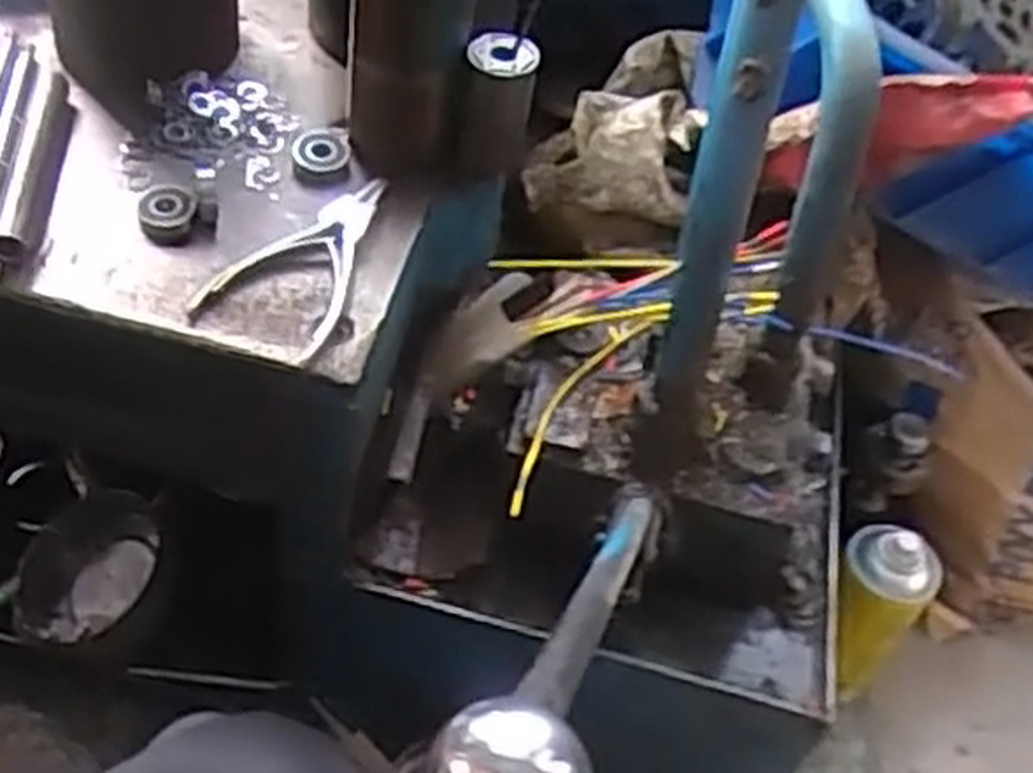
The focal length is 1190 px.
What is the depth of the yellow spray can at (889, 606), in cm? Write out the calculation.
Edge pixels: (869, 524), (859, 694)
True size ≈ 12.8 cm
Size in pixels = sqrt((869 - 859)^2 + (694 - 524)^2) = 170 px
Distance = focal length * true size / size in pixels = 1190 * 12.8 / 170 = 89.6 cm
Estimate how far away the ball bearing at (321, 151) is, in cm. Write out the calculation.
Edge pixels: (290, 153), (351, 153)
True size ≈ 3.5 cm
Size in pixels = 351 - 290 = 61 px
Distance = focal length * true size / size in pixels = 1190 * 3.5 / 61 = 68.3 cm
